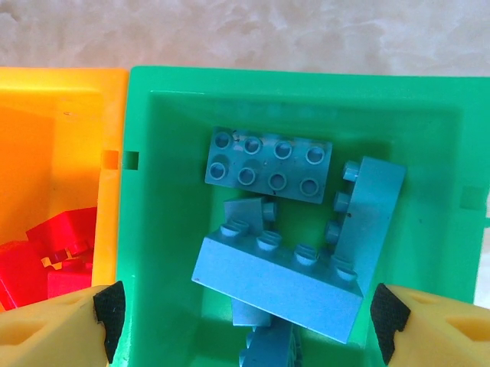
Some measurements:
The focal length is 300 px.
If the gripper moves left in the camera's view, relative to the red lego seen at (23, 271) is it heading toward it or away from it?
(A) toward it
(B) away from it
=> (A) toward it
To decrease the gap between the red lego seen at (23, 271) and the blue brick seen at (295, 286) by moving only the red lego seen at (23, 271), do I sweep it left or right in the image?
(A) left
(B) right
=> (B) right
